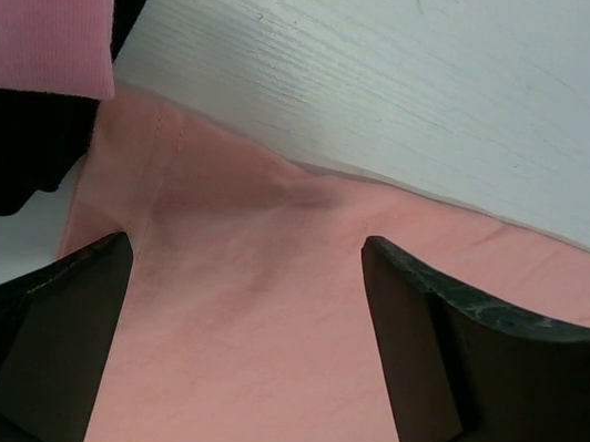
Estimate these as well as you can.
Input: How far is the fingertip position from the cloth near [244, 355], in inches?
Output: 2.7
